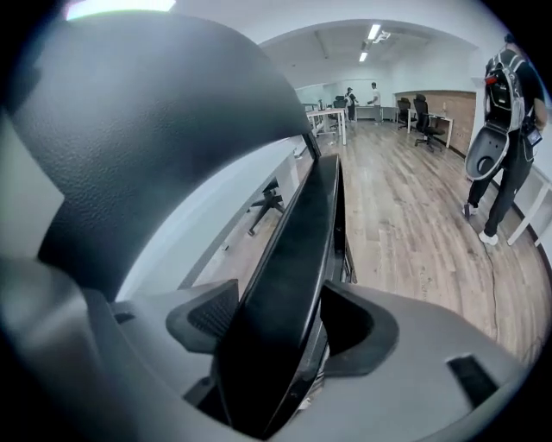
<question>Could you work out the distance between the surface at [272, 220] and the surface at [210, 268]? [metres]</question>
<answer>roughly 0.734m</answer>
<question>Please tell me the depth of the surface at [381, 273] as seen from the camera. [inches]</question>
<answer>Around 24.4in.</answer>
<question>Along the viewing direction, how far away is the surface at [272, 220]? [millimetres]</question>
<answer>Close to 1284mm.</answer>
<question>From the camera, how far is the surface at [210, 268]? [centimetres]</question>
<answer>Estimated at 103.2cm.</answer>
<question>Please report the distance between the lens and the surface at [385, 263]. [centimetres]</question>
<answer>I'd say 65.0cm.</answer>
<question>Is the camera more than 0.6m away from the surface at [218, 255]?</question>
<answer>Yes.</answer>
